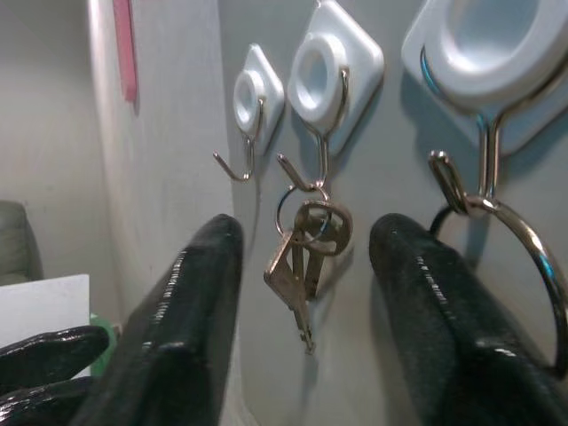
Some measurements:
Q1. From the camera's point of view, is the point at [199, 109] more than 0.4 meters away?
A1. No

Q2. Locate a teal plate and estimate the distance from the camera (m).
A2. Not in view

